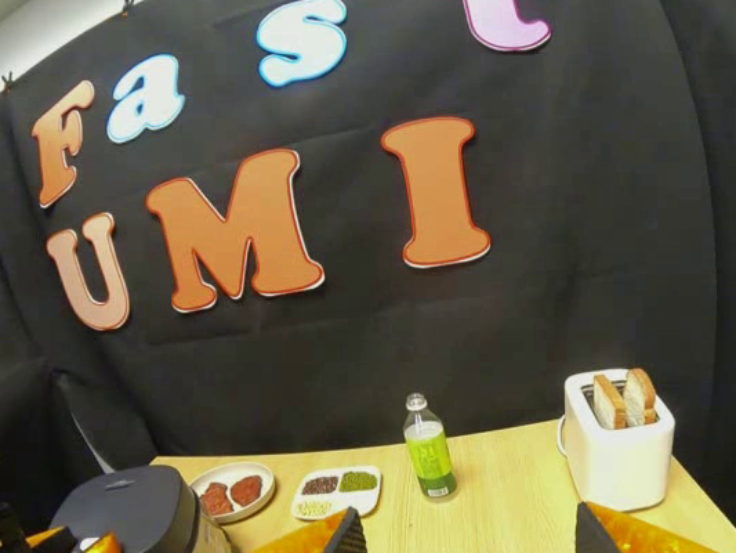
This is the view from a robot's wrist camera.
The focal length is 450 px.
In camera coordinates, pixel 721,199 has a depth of 66 centimeters.
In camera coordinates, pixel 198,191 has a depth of 87 centimeters.
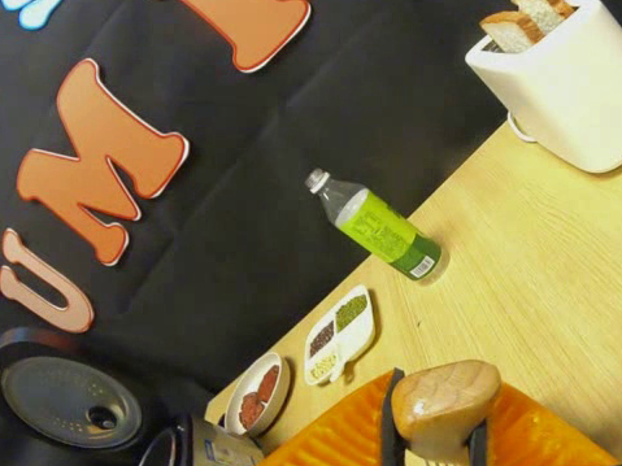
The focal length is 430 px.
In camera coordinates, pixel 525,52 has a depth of 26 centimeters.
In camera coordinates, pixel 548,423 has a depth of 9 centimeters.
